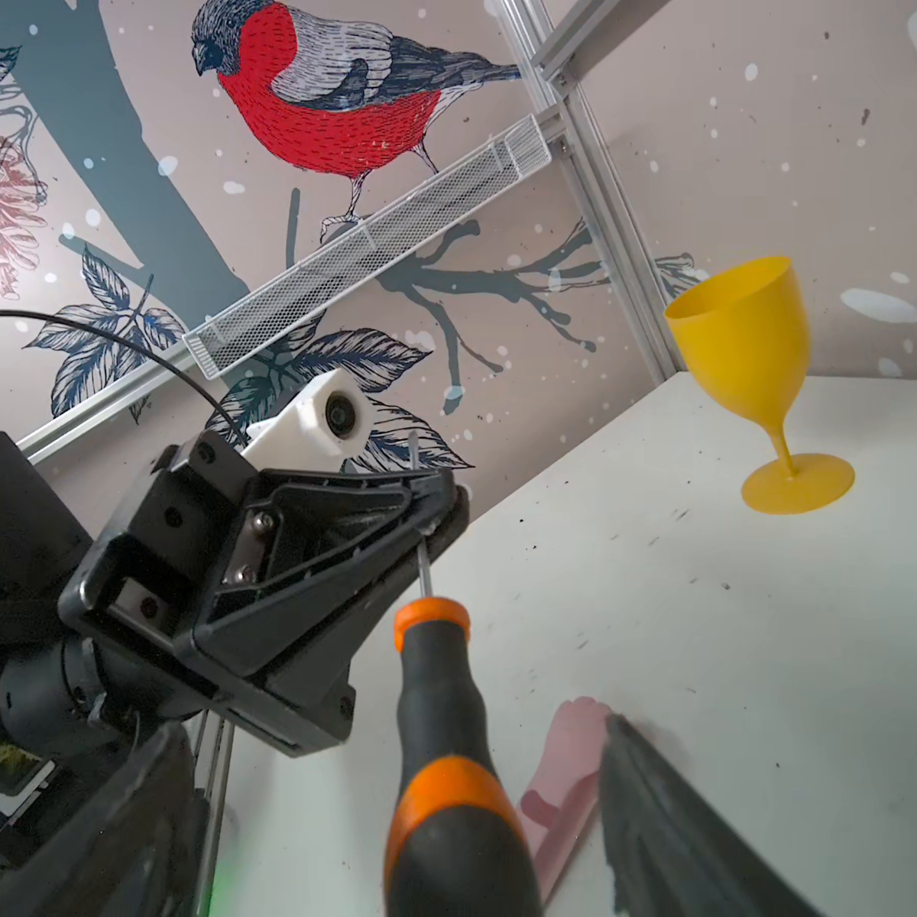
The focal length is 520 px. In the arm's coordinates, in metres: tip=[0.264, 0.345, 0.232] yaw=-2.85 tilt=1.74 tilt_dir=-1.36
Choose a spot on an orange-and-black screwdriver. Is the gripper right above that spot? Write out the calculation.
Orange-and-black screwdriver: pixel (439, 716)
Spot straight below the gripper: (405, 767)
Gap right in the image ≈ 0.008 m
Gap up in the image ≈ 0.007 m
Image right, in the arm's axes = (cos(yaw), sin(yaw)) = (cos(-2.85), sin(-2.85)) = (-0.958, -0.287)
Image up, in the arm's axes = (-sin(yaw), cos(yaw)) = (0.287, -0.958)
Move = gap right * image right + gap up * image up = 0.008 * (-0.958, -0.287) + 0.007 * (0.287, -0.958) = (-0.006, -0.009) m
New position = tip + move = (0.264, 0.345) + (-0.006, -0.009) = (0.258, 0.336) m
Length of the move = sqrt((-0.006)^2 + (-0.009)^2) = 0.011 m
Lined up (within 0.02 m)? 0.011 < 0.02, so yes
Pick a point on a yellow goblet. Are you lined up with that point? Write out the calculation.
Yellow goblet: pixel (753, 349)
Spot straight below the gripper: (405, 767)
Gap right in the image ≈ 0.236 m
Gap up in the image ≈ 0.275 m
Image right, in the arm's axes = (cos(yaw), sin(yaw)) = (cos(-2.85), sin(-2.85)) = (-0.958, -0.287)
Image up, in the arm's axes = (-sin(yaw), cos(yaw)) = (0.287, -0.958)
Move = gap right * image right + gap up * image up = 0.236 * (-0.958, -0.287) + 0.275 * (0.287, -0.958) = (-0.147, -0.331) m
New position = tip + move = (0.264, 0.345) + (-0.147, -0.331) = (0.117, 0.014) m
Length of the move = sqrt((-0.147)^2 + (-0.331)^2) = 0.362 m
Lined up (within 0.02 m)? 0.362 >= 0.02, so no
